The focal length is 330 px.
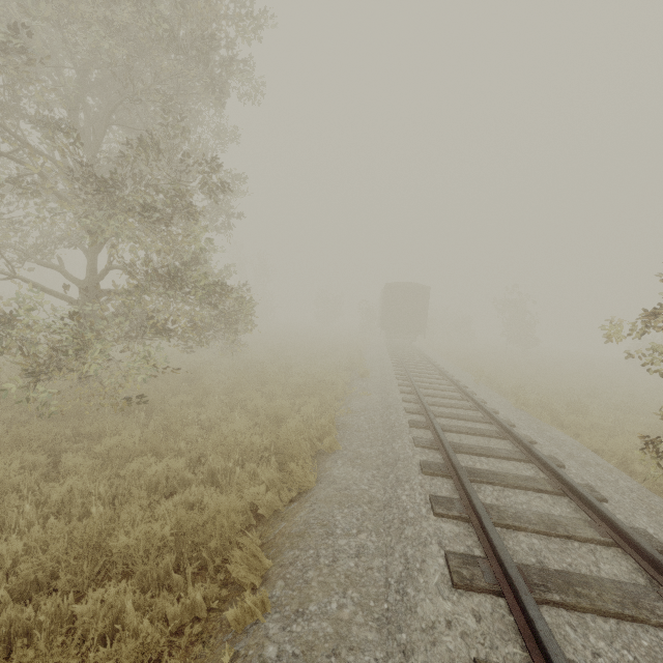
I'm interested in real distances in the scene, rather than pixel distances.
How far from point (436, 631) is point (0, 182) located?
9040mm

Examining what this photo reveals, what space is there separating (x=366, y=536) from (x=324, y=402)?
575 centimetres

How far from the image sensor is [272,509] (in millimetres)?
4660

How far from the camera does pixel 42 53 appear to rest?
8031 mm

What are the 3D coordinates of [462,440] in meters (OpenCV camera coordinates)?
(2.57, 2.14, 6.49)

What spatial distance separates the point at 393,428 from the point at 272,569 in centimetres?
415

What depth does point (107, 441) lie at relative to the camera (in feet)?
17.6

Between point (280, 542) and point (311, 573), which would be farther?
point (280, 542)

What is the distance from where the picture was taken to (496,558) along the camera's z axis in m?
3.15

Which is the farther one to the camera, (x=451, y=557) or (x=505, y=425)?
(x=505, y=425)

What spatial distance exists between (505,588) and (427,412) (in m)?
4.77

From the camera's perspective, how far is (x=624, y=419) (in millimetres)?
10305

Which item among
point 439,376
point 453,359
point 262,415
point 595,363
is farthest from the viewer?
point 595,363

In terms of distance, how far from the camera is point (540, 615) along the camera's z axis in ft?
7.90

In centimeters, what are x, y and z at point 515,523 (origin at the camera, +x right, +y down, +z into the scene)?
(212, 221, 381)

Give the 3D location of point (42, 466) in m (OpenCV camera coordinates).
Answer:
(-4.06, 1.90, 4.67)

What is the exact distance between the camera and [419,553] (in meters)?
3.29

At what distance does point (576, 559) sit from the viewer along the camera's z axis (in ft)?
11.1

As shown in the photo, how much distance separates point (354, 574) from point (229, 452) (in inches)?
127

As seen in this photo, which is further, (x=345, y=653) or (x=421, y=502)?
(x=421, y=502)

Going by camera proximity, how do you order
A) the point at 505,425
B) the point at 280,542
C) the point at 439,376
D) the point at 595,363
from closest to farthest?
the point at 280,542 < the point at 505,425 < the point at 439,376 < the point at 595,363

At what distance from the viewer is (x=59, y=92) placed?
27.4ft
